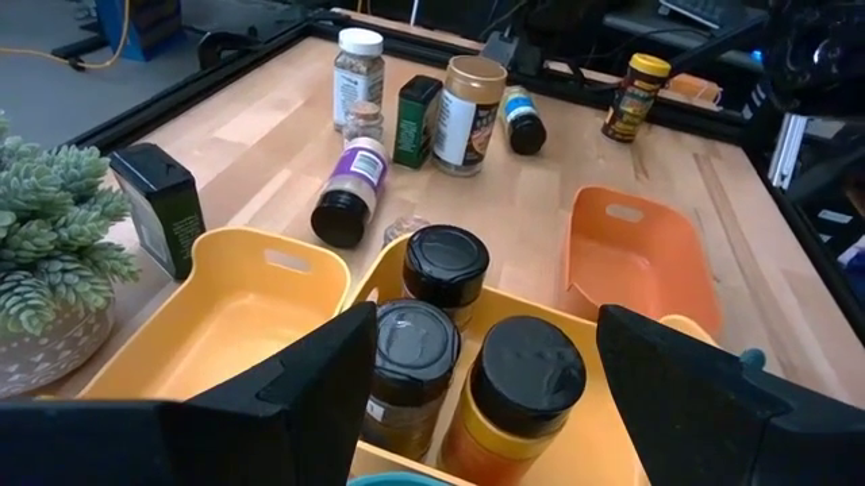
far object the larger yellow tray at (262, 290) vs the white-capped jar at (358, 65): The white-capped jar
the black cap at (530, 369) width (real): 3.9 cm
distance from the larger yellow tray at (262, 290) to the black-capped jar at (446, 263): 15.4 cm
d(the white-capped jar at (358, 65), the black cap at (530, 369)): 38.9 cm
the black cap at (530, 369) distance from viewpoint: 17.2 cm
